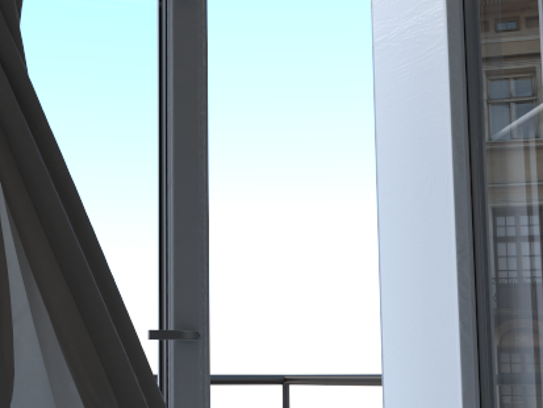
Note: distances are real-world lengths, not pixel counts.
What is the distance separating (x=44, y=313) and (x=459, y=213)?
1.30 meters

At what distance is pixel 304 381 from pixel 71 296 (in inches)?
130

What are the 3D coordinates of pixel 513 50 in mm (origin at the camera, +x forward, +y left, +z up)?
(2091, -420, 268)

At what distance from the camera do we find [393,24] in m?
2.74

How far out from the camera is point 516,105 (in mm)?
2080

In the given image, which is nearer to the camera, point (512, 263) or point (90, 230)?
point (90, 230)

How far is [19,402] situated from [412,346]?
4.92 ft

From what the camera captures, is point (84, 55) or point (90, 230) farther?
point (84, 55)

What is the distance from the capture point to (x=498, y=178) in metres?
2.17

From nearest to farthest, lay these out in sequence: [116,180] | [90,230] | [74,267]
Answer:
[74,267] → [90,230] → [116,180]

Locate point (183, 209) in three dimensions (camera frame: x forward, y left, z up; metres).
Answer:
(2.10, 0.16, -0.01)

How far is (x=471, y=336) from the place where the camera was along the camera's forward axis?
2295 mm

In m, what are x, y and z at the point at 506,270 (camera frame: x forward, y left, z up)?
(2.13, -0.42, -0.12)

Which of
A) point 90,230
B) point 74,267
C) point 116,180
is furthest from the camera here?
point 116,180

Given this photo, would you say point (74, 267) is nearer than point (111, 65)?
Yes

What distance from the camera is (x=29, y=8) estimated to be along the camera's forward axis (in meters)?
2.03

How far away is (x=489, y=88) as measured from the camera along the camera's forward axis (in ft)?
7.29

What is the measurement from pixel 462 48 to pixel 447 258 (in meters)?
0.45

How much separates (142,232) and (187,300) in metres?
0.15

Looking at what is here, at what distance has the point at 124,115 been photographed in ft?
6.84

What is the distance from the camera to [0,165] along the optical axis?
3.60ft

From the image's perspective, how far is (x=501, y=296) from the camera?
2.15m

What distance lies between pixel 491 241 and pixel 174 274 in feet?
1.96
